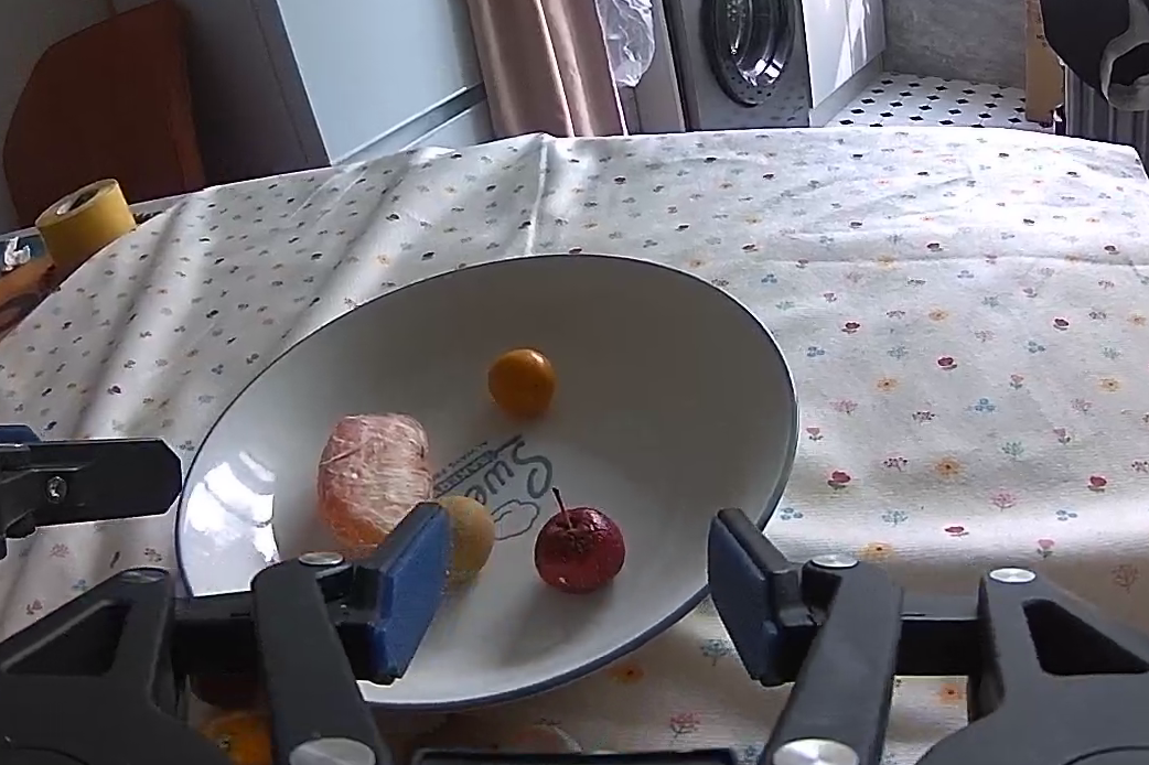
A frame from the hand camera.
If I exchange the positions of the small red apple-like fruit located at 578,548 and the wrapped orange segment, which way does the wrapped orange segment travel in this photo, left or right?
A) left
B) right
B)

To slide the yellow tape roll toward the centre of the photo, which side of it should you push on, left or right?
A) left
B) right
A)

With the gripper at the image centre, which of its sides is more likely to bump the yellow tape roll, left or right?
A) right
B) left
B)

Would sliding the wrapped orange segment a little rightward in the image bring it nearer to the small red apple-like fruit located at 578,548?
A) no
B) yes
B)

